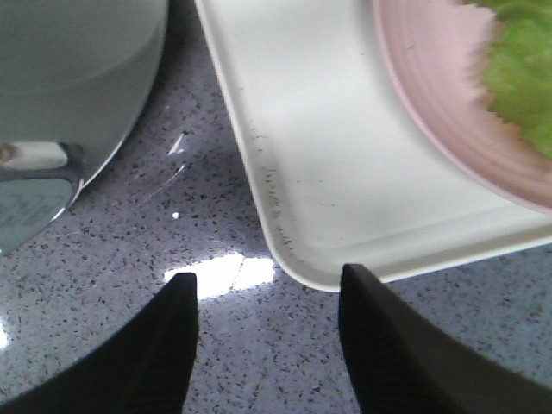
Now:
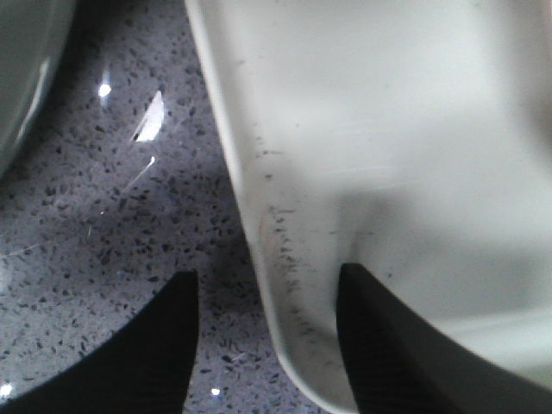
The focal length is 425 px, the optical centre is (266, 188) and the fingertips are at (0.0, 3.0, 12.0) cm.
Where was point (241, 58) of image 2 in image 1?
[241, 86]
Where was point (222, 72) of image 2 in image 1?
[232, 92]
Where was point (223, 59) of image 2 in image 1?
[232, 85]
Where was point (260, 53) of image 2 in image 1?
[252, 83]
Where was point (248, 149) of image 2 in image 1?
[248, 133]
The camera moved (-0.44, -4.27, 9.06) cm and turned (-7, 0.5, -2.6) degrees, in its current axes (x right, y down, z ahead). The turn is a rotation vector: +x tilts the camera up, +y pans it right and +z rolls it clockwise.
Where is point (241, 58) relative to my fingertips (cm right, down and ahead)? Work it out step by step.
In image 1: (241, 86)
Lens distortion: small
Corrected for the turn = (241, 86) rotated by (7, -0.5, 2.6) degrees = (242, 28)
Shift in y = 28 - 58 = -30 px
Pixels from centre = 28 - 188 = -160 px
Depth = (focal length * move down - pixels from centre * move ahead) / shift = (425 * (-4.27) - (-160) * 9.06) / (-30) = (-1814.75 - (-1449.6)) / (-30) = -365.15 / (-30) = 12.2 cm
Right of the camera = (x - centre x) * depth / focal length = (241 - 266) * 12.2 / 425 = -0.7 cm
Down from the camera = (y - centre y) * depth / focal length = (58 - 188) * 12.2 / 425 = -3.7 cm
From the fingertips = (right, down, depth) - fingertips = (-0.7, -3.7, 12.2) - (0.0, 3.0, 12.0) = (-0.7, -6.7, 0.2) cm
Between the fingers? no
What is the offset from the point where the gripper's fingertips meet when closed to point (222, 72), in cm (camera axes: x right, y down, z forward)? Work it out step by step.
In image 1: (232, 92)
Lens distortion: small
Corrected for the turn = (232, 92) rotated by (7, -0.5, 2.6) degrees = (233, 34)
Shift in y = 34 - 72 = -38 px
Pixels from centre = 34 - 188 = -154 px
Depth = (focal length * move down - pixels from centre * move ahead) / shift = (425 * (-4.27) - (-154) * 9.06) / (-38) = (-1814.75 - (-1395.24)) / (-38) = -419.51 / (-38) = 11.0 cm
Right of the camera = (x - centre x) * depth / focal length = (222 - 266) * 11.0 / 425 = -1.1 cm
Down from the camera = (y - centre y) * depth / focal length = (72 - 188) * 11.0 / 425 = -3.0 cm
From the fingertips = (right, down, depth) - fingertips = (-1.1, -3.0, 11.0) - (0.0, 3.0, 12.0) = (-1.1, -6.0, -1.0) cm
Between the fingers? no
